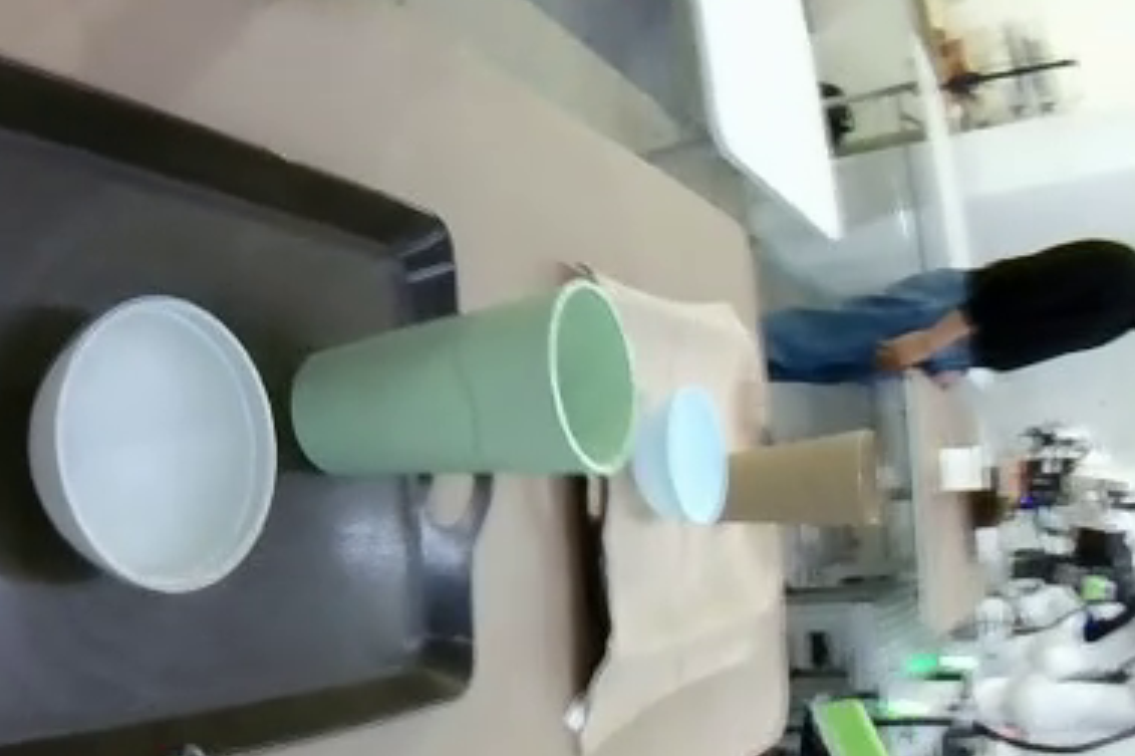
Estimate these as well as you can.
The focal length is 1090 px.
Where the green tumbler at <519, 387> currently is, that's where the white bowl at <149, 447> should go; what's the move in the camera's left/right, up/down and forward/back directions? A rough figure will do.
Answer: 164 mm to the right, 26 mm up and 20 mm forward
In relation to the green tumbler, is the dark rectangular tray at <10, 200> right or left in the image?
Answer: left
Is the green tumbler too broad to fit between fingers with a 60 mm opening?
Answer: yes
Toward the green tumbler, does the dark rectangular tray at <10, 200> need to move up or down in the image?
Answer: down
